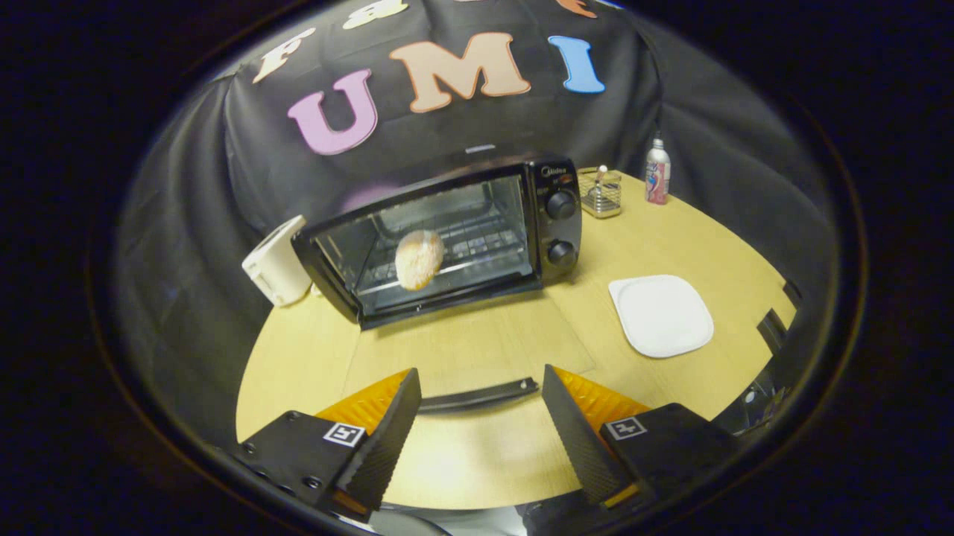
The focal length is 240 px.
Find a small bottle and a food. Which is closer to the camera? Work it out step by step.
Small bottle: pixel (657, 158), depth: about 41.5 cm
Food: pixel (419, 255), depth: about 26.7 cm
Comparison: 26.7 < 41.5
Answer: food
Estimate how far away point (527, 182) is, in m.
0.23
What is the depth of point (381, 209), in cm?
22.6
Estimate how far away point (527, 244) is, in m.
0.30
